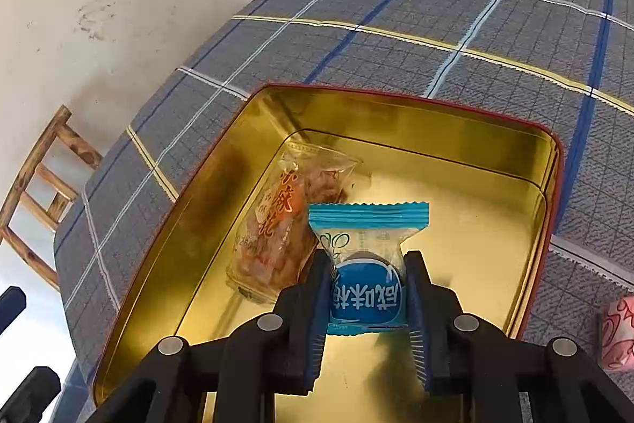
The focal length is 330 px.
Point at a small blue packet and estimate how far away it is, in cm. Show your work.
Pixel: (362, 237)
Edge pixels: (368, 204), (370, 332)
Span in the image = sqrt((370 - 368)^2 + (332 - 204)^2) = 128 px
Actual span ≈ 4.5 cm
Depth = focal length * actual span / span in the image = 330 * 4.5 / 128 = 11.6 cm
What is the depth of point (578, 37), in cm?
20.5
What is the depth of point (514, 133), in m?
0.133
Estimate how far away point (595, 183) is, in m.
0.148
